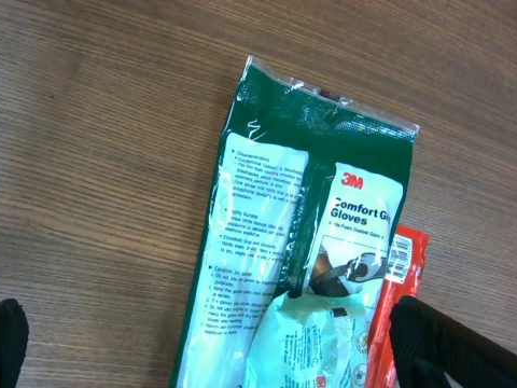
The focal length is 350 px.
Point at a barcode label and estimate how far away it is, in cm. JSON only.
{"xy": [401, 246], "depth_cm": 23.8}
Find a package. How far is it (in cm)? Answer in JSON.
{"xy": [312, 168], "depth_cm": 21.2}
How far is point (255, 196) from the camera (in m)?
0.201
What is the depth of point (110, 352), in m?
0.197
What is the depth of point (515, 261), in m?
0.280
